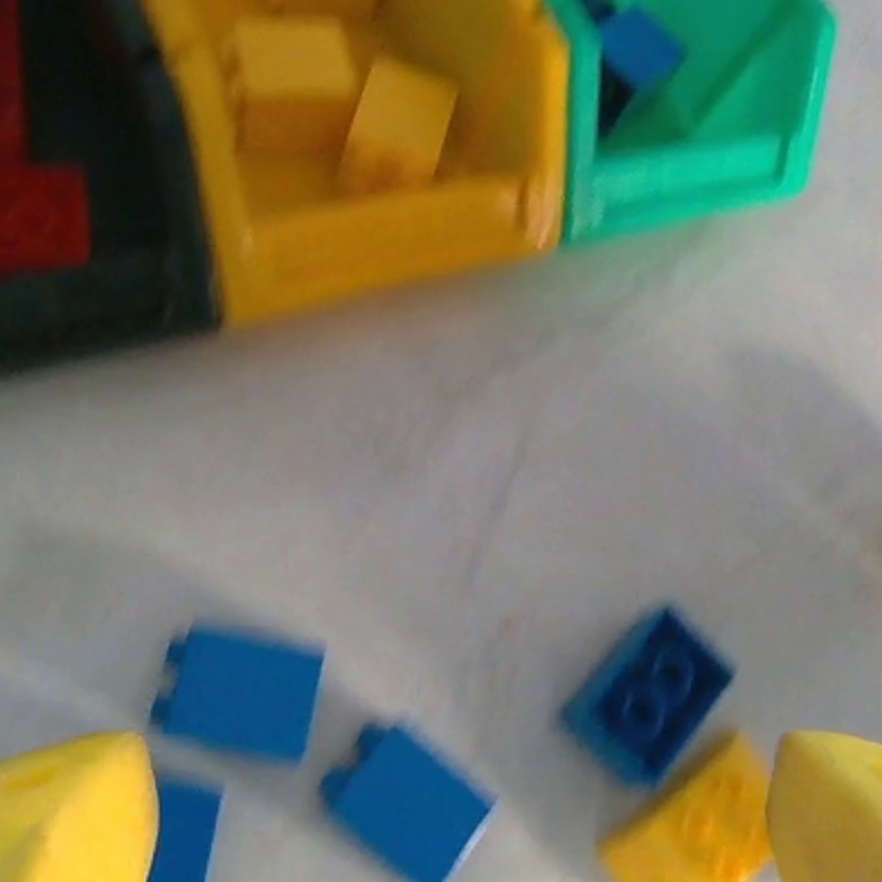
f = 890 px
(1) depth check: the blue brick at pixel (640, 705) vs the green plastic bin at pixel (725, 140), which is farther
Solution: green plastic bin
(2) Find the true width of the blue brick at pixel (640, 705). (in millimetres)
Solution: 35
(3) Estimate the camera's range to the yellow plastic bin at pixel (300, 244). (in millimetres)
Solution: 266
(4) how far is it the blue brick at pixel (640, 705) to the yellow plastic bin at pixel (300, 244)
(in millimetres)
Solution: 174
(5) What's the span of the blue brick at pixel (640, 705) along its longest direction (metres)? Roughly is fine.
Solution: 0.05
